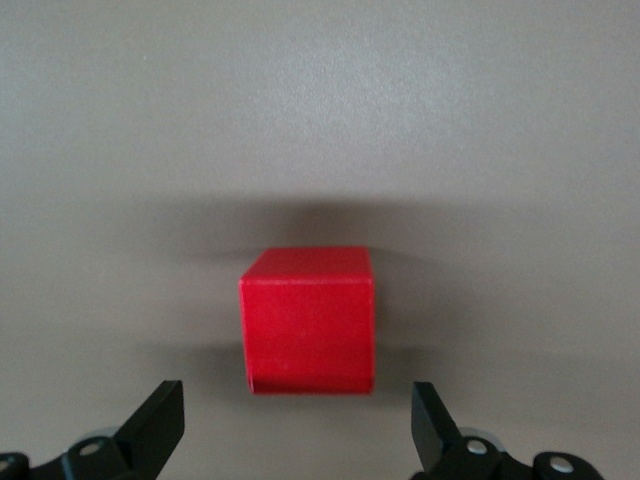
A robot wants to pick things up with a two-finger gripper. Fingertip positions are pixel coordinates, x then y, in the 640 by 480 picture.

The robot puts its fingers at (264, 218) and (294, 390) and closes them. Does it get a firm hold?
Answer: Yes

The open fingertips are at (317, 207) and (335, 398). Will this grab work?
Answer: Yes

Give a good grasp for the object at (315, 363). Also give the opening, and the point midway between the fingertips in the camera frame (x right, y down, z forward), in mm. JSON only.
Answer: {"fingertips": [[236, 308], [394, 306]], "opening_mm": 70, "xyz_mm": [-4, 28, 172]}

